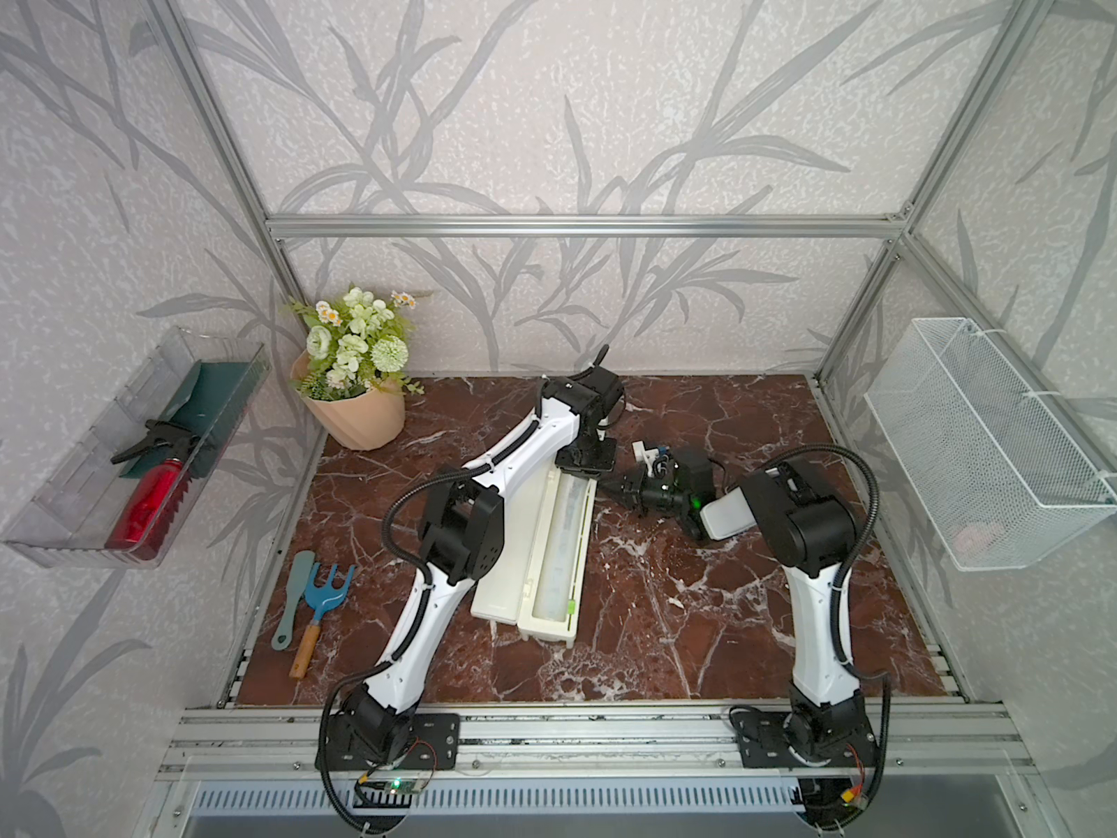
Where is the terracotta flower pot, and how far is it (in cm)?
(378, 415), 97.1 cm
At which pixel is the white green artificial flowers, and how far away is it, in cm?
(376, 330), 88.7 cm
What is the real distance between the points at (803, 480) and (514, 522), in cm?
47.4
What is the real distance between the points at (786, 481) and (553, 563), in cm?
39.7
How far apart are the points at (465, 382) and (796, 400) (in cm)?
77.4
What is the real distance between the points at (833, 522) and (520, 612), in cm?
46.8
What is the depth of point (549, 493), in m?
0.94
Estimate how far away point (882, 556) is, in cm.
94.4
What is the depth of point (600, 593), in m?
0.90
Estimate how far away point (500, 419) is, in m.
1.15
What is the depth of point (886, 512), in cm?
104.5
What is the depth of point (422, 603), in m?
0.63
